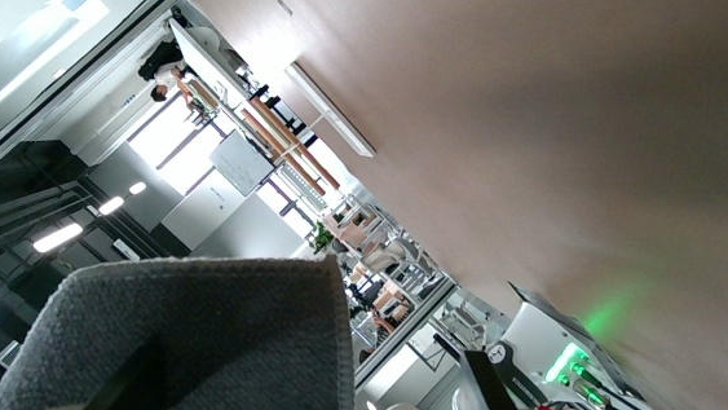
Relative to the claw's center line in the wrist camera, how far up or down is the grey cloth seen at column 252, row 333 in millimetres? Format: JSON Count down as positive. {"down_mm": -15}
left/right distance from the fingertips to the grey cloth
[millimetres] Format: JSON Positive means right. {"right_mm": -18}
